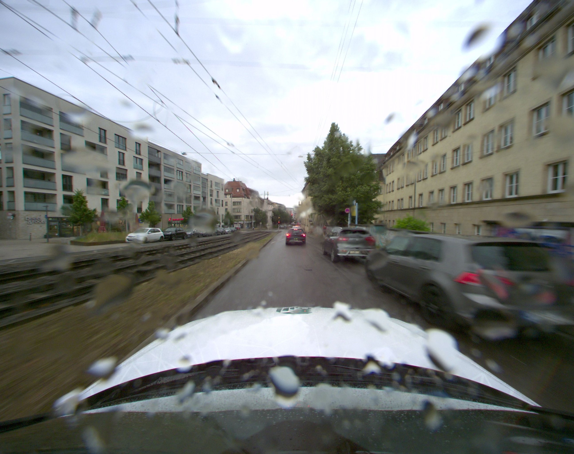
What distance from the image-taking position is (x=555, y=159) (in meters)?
12.8

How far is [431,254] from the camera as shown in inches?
140

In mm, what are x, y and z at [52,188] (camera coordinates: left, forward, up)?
(32620, 29366, 5033)

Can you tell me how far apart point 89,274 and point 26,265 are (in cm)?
470

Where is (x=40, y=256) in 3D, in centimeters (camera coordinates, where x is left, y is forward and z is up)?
(1429, 1224, -174)

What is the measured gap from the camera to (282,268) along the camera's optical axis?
7.83 metres

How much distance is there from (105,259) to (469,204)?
27755mm

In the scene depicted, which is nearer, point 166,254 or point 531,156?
point 166,254

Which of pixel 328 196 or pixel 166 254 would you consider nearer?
pixel 166 254

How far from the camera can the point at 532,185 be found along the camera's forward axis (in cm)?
1422

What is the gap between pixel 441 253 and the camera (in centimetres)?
343

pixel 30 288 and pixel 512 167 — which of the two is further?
pixel 512 167

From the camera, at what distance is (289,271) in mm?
7428

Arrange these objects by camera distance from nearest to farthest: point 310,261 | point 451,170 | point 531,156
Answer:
1. point 310,261
2. point 531,156
3. point 451,170

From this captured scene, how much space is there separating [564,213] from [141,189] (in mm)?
56393

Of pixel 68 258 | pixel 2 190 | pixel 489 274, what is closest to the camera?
pixel 489 274

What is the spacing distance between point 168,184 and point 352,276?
197 ft

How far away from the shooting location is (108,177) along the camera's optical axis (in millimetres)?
36942

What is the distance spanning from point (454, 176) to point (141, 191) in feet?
172

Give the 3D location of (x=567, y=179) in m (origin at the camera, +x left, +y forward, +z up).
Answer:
(-15.63, 12.15, 2.60)

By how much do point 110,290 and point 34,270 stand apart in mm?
6003

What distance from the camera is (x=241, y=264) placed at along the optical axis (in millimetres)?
8000

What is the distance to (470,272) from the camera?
9.71ft
